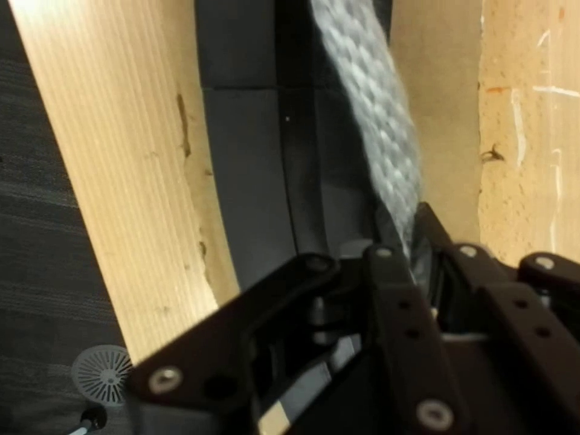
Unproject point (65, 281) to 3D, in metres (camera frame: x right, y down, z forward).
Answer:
(-0.623, 0.179, 1.295)

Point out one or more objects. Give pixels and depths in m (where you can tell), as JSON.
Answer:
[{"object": "long black arc-shaped track", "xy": [254, 170], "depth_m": 0.162}, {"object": "thick light-grey braided rope", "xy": [383, 121]}, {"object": "bare channel", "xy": [304, 175], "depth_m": 0.162}]

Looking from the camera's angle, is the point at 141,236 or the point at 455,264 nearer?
the point at 455,264

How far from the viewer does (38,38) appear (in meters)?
0.219

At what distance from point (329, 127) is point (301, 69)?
2.2 centimetres

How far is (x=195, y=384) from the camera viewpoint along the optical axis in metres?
0.084

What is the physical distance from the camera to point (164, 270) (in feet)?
0.857

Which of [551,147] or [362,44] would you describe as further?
[551,147]

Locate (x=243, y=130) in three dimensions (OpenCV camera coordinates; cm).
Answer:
(-1.6, -3.1, 15.7)

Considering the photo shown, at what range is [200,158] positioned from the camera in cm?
18.1

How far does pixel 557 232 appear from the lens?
248 millimetres

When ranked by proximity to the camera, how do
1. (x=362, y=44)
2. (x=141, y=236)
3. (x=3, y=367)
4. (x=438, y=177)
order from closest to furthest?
1. (x=362, y=44)
2. (x=438, y=177)
3. (x=141, y=236)
4. (x=3, y=367)

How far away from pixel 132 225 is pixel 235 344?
175 millimetres

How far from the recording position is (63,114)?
231 millimetres

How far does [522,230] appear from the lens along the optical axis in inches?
9.75

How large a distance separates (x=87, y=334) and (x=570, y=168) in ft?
4.600

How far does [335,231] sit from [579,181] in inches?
6.40

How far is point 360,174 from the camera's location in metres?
0.162
